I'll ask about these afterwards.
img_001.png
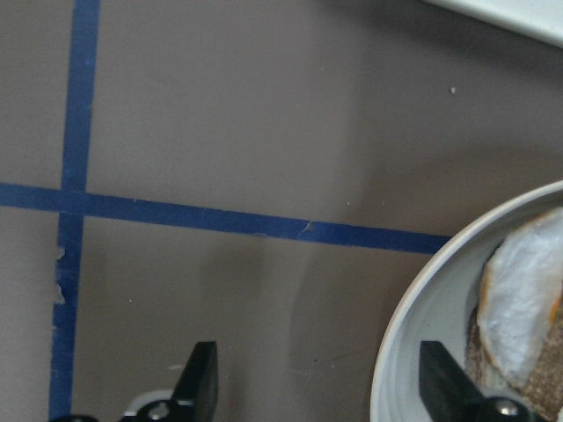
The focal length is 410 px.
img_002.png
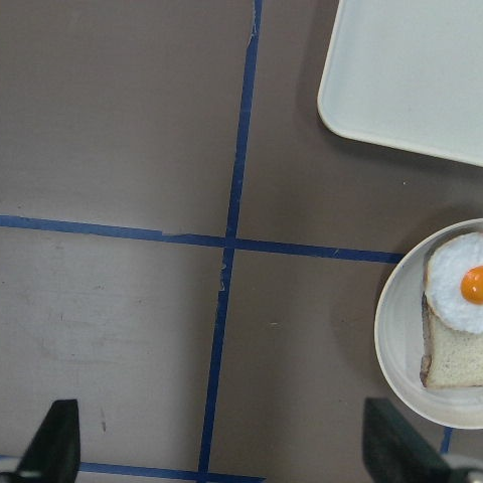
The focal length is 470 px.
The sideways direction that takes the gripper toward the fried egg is right.
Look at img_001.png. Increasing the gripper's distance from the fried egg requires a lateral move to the left.
